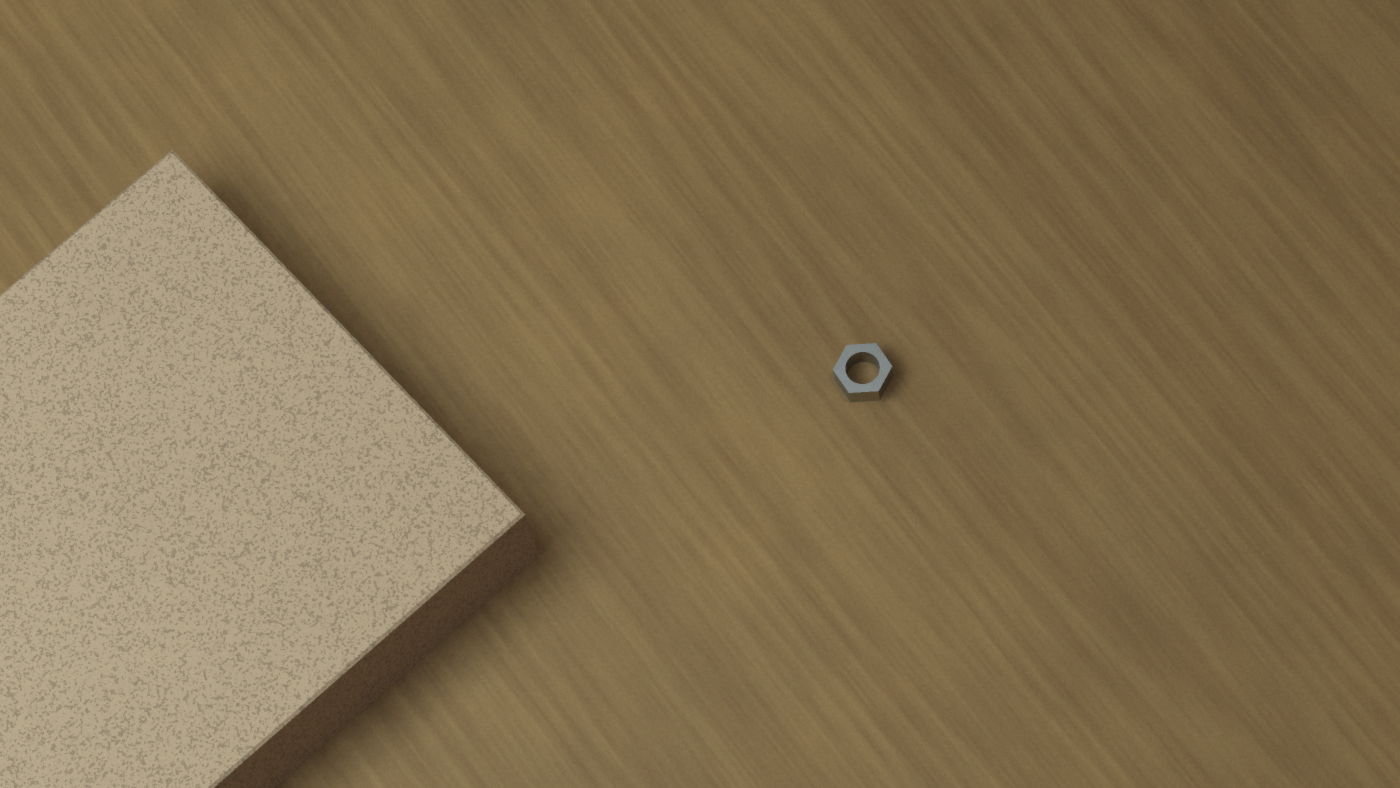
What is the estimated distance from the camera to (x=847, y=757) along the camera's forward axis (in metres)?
1.199

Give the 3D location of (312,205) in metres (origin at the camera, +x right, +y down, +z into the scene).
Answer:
(-0.099, -0.048, 1.263)

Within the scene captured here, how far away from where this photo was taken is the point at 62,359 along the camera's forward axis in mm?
1219

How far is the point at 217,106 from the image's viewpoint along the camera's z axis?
127.5cm

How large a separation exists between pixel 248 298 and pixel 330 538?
67 millimetres

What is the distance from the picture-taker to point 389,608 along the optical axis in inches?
46.80

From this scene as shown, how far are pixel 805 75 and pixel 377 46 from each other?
111 mm

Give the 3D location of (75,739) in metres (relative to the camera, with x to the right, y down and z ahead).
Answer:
(-0.149, 0.083, 1.183)

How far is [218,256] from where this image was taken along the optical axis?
4.020ft

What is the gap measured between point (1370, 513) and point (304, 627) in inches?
10.29

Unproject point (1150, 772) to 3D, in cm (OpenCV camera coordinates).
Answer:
(10.8, 9.1, 119.2)

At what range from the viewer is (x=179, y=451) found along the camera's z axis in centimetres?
120.8

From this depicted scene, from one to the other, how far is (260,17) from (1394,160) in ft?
0.964

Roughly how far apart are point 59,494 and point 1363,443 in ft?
1.049

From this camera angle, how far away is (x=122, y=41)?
128.4cm

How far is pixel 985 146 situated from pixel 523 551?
0.159 meters

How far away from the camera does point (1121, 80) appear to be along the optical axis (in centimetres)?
125.7

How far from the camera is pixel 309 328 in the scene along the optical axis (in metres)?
1.216
